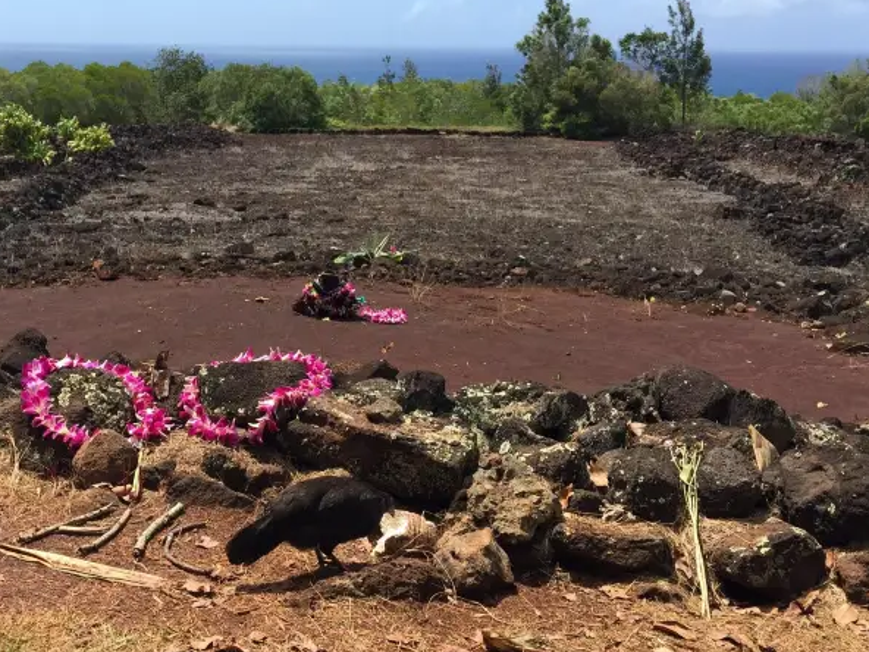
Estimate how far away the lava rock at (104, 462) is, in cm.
535.5
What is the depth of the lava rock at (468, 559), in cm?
429.3
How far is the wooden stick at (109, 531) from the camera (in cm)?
469.9
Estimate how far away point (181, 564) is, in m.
4.434
